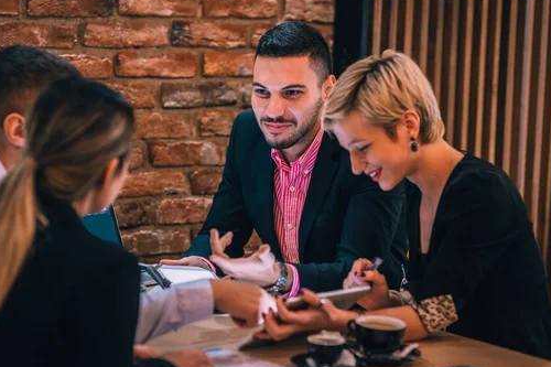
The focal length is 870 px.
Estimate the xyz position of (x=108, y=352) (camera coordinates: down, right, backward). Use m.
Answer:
(0.23, -0.23, -1.17)

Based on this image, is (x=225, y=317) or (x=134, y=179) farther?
(x=134, y=179)

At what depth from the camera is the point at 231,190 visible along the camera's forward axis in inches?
107

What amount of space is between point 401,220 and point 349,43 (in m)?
0.98

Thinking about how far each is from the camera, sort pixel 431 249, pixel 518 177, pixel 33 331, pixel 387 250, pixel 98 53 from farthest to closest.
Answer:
pixel 518 177
pixel 98 53
pixel 387 250
pixel 431 249
pixel 33 331

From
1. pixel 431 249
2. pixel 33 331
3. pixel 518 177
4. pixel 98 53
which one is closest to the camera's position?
pixel 33 331

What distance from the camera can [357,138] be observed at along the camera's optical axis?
1.86 meters

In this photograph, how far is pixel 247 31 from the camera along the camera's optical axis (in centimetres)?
316

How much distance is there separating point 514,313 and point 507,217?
0.20 m

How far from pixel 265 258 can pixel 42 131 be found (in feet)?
2.56

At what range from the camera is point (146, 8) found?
9.86 ft

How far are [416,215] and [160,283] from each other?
2.02ft

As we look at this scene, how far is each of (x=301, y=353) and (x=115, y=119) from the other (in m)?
0.60

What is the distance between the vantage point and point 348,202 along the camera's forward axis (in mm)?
2505

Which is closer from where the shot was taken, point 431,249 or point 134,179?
point 431,249

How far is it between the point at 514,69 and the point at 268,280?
6.35ft

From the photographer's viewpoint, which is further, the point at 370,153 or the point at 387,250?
the point at 387,250

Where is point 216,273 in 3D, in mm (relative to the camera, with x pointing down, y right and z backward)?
(251, -164, -2416)

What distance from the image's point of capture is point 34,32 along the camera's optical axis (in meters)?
2.85

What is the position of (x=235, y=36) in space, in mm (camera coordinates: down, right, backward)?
(-530, -145, -3144)

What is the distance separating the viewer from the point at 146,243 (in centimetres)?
309

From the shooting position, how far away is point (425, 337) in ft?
5.73

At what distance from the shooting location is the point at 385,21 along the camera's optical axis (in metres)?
3.33
